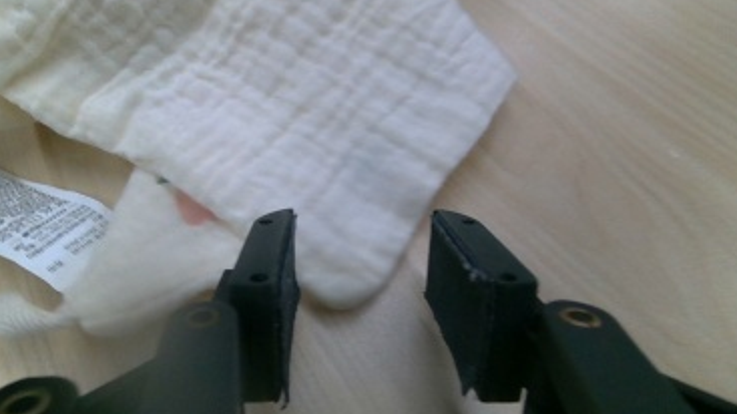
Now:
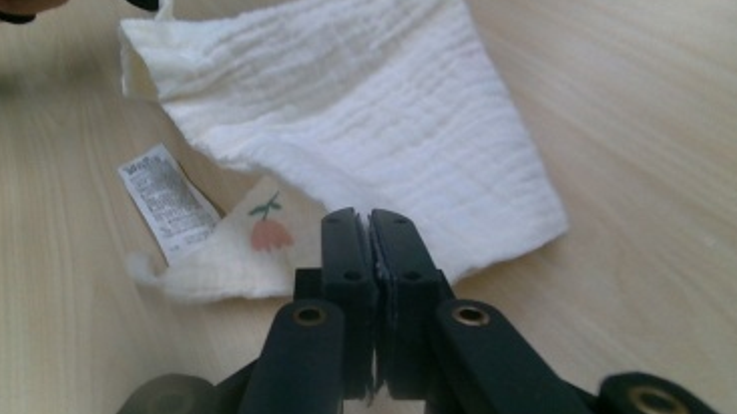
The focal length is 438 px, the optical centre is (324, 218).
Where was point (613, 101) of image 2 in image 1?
[582, 5]
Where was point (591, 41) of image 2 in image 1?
out of view
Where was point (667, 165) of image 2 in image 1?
[635, 74]
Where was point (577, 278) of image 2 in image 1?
[532, 187]
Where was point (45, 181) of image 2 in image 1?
out of view
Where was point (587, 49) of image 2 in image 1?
out of view
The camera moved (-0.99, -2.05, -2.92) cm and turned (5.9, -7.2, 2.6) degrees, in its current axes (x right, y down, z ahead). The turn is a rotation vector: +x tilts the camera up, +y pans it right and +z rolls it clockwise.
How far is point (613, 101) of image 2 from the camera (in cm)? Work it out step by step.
Match in image 1: (582, 5)
Lens distortion: small
Without the rotation = (582, 5) rotated by (-5.9, 7.2, -2.6) degrees = (638, 30)
Parallax in y = 30 − 101 = -71 px
Pixels from centre = 30 − 218 = -188 px
Depth = (focal length × move down − pixels from centre × move ahead) ÷ parallax = (438 × (-2.05) − (-188) × (-2.92)) ÷ (-71) = (-897.9 − 548.96) ÷ (-71) = -1446.86 ÷ (-71) = 20.4 cm
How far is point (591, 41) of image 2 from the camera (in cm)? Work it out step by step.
Match in image 1: out of view, so can't triangulate
Depth by eye ≈ 23.0 cm
